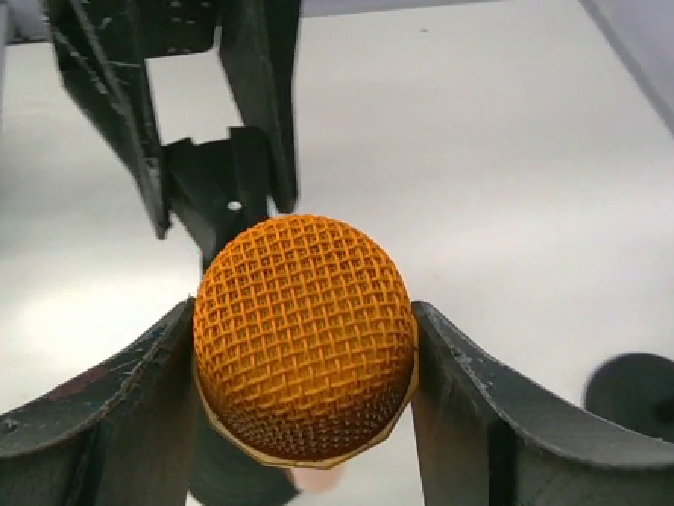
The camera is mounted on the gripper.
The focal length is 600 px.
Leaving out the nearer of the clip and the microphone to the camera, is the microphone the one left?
No
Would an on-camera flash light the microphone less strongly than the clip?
No
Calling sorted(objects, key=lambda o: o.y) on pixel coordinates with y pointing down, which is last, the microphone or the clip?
The microphone
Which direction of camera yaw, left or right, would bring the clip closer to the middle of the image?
Left
